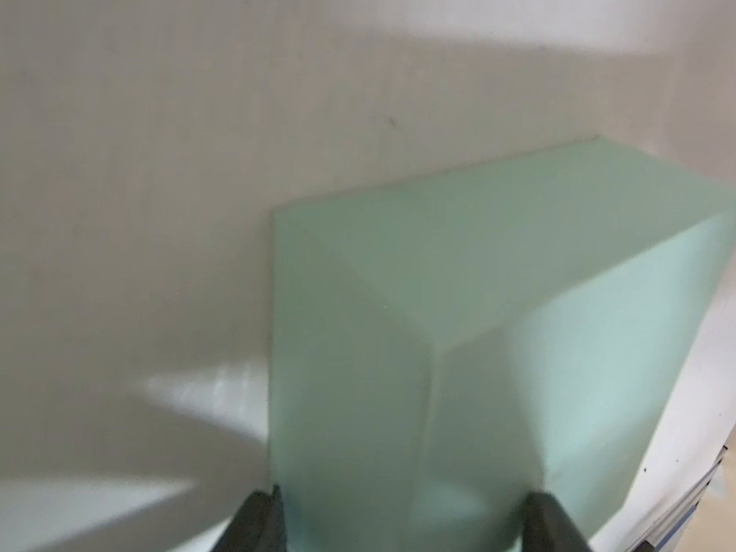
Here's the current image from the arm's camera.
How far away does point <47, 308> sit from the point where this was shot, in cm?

It's about 6.6 cm away.

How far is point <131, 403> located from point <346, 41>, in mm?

Looks like 56 mm.

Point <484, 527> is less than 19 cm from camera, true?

yes

